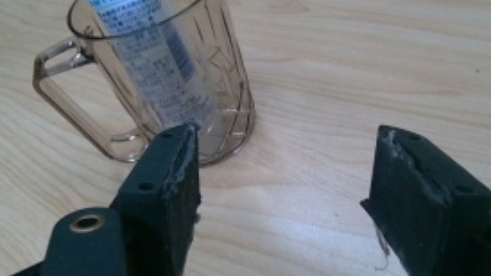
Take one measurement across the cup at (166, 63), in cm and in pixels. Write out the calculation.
Real size ≈ 10.4 cm
Endpoints: (42, 96), (238, 45)
Apparent size = √((238 - 42)² + (96 - 45)²) = 203 px
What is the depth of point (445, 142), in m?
0.213
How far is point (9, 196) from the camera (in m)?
0.262
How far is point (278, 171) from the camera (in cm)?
22.6
